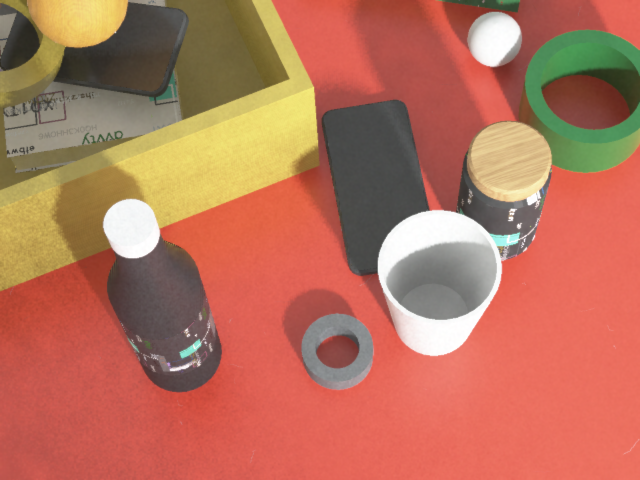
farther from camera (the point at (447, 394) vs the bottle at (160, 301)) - The point at (447, 394)
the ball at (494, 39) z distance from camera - 1.025 meters
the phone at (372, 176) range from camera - 1.015 meters
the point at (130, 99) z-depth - 1.025 meters
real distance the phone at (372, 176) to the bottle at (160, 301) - 0.257 meters
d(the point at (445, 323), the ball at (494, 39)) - 0.268 meters
